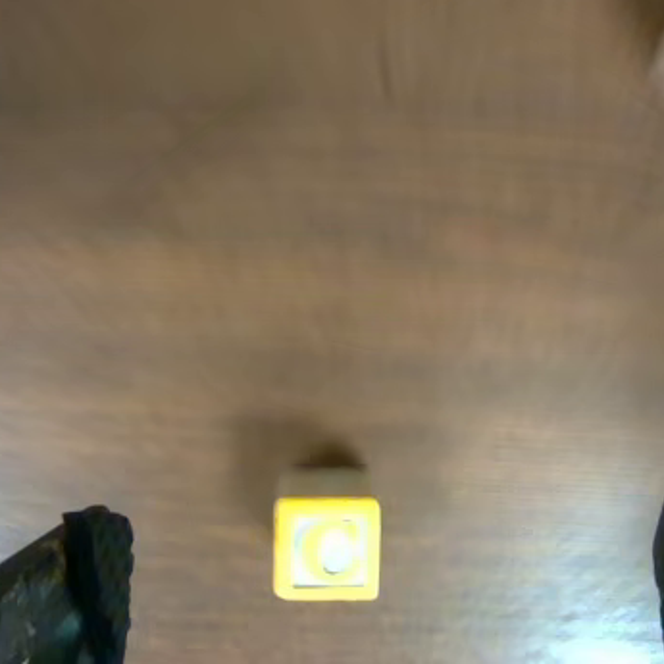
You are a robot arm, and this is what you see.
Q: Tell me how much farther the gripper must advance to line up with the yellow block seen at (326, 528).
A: The yellow block seen at (326, 528) is 0.060 meters ahead.
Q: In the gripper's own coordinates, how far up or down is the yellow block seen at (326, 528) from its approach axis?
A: The gripper's vertical error to the yellow block seen at (326, 528), expressed in its own frame, is 0.057 meters down.
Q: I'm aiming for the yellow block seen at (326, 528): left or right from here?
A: Looks like left.
